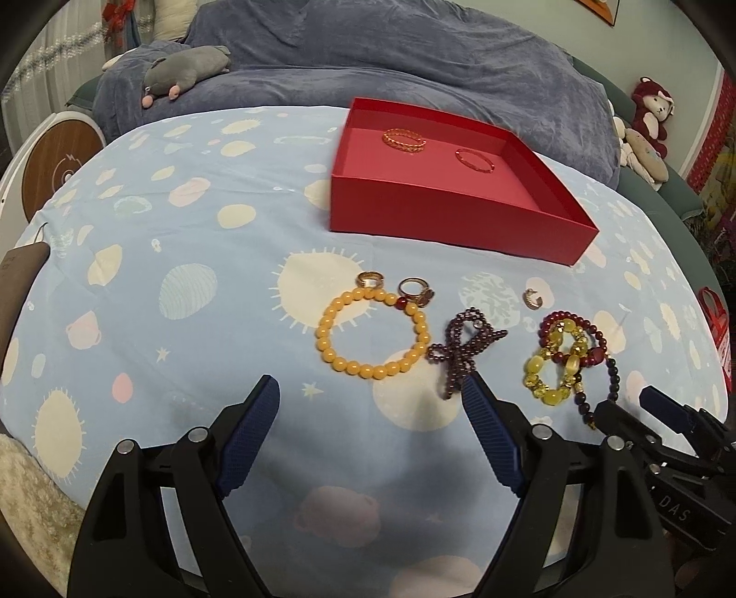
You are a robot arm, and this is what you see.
Which of the spot at pixel (x=552, y=434) and the spot at pixel (x=335, y=131) is at the greater distance from the camera?
(A) the spot at pixel (x=335, y=131)
(B) the spot at pixel (x=552, y=434)
=> A
Along the viewing direction, how far away is the tabletop @ (x=193, y=221)?
(A) 417 mm
(B) 99 mm
(C) 854 mm
(D) 204 mm
=> D
Say how far the red tray @ (x=442, y=209) is from the spot at pixel (x=366, y=394).
(A) 36 mm
(B) 135 mm
(C) 261 mm
(D) 70 mm
=> B
